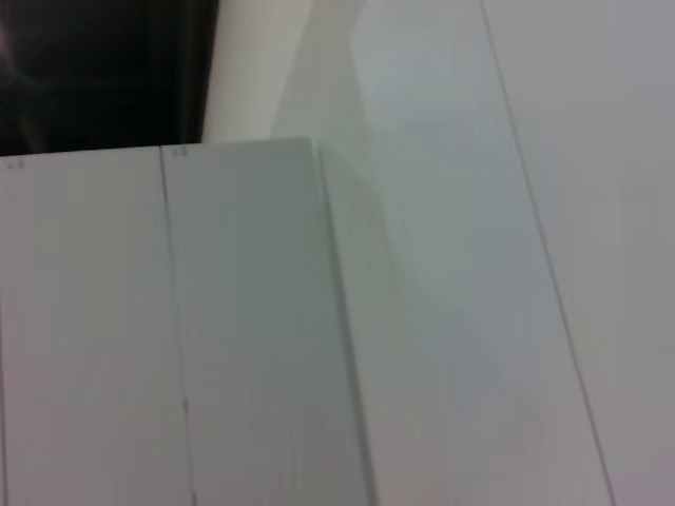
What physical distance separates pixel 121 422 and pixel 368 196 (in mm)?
633

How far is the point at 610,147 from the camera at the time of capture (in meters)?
0.583

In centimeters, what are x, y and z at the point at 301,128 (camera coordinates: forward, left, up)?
(150.2, 10.3, 29.9)

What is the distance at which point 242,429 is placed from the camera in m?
1.247

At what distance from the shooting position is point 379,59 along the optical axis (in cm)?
103.5

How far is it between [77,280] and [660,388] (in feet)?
3.562

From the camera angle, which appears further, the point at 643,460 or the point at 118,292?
the point at 118,292

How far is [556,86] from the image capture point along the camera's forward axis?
64.4 cm

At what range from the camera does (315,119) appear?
138.1 centimetres

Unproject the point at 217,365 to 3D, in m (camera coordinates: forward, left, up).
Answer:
(1.274, 0.253, -0.220)

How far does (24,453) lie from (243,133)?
1.264 meters

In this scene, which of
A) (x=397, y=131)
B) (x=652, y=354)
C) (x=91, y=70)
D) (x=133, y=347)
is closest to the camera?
(x=652, y=354)

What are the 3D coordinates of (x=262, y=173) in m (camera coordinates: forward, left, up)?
(1.404, 0.182, 0.180)

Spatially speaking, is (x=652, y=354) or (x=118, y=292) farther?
(x=118, y=292)

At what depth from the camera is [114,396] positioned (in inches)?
48.41

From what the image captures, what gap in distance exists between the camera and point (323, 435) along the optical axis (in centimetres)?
126.5

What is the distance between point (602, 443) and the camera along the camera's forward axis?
0.622 meters

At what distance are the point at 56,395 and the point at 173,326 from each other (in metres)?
0.244

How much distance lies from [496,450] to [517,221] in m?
0.291

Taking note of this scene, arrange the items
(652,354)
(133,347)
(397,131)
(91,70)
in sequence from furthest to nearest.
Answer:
(91,70), (133,347), (397,131), (652,354)

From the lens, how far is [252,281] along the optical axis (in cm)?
133.1

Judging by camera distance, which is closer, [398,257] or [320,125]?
[398,257]

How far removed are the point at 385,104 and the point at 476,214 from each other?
12.31 inches
